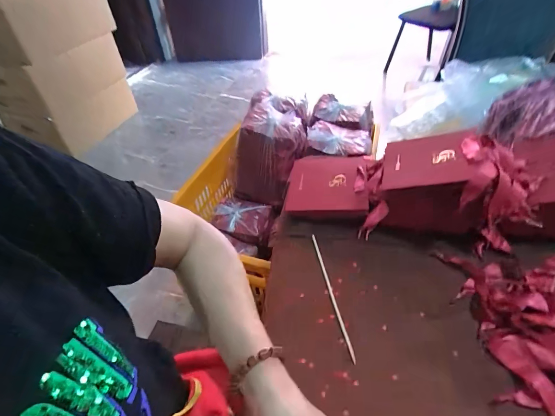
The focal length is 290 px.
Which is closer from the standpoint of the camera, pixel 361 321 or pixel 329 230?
pixel 361 321

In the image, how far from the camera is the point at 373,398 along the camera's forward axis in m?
0.324

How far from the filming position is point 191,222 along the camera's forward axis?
0.315m

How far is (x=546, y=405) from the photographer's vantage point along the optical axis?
0.307 meters

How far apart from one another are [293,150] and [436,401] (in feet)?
2.001

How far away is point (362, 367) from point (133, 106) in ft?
7.394

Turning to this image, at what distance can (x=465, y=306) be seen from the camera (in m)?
0.392

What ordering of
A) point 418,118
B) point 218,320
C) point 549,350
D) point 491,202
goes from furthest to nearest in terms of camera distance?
point 418,118, point 491,202, point 549,350, point 218,320

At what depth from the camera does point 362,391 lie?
0.329 metres

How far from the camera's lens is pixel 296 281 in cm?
42.5

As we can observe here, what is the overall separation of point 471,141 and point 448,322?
0.891ft

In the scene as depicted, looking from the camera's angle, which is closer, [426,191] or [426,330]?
[426,330]

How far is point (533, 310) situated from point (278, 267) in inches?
12.88

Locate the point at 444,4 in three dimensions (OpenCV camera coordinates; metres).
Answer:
(1.186, -1.445, 2.055)

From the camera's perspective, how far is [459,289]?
40.6 centimetres

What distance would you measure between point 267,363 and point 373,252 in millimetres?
280

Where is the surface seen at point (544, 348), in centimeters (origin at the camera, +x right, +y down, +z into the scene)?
(30.2, 15.9, 32.8)

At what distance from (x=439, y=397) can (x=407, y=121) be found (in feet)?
2.191

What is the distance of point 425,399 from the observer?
319mm

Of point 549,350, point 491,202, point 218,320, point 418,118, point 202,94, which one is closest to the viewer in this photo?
point 218,320

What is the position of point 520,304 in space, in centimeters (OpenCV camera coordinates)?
(30.7, 12.2, 36.6)

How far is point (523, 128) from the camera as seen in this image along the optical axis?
0.634 m

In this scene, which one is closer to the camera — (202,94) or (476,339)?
(476,339)
